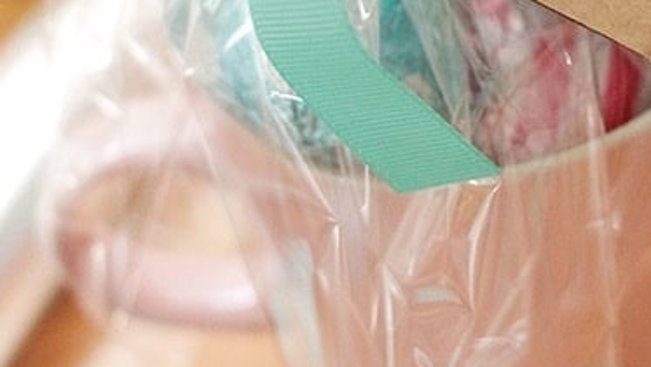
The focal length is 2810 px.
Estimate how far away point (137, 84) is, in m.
0.453
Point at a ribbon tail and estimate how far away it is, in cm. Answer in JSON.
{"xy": [323, 20], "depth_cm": 39.0}
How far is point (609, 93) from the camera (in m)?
0.404
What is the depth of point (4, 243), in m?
0.496
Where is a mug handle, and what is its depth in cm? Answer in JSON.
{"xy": [138, 257], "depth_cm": 45.2}
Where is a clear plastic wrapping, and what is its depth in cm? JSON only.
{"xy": [498, 289], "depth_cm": 41.3}
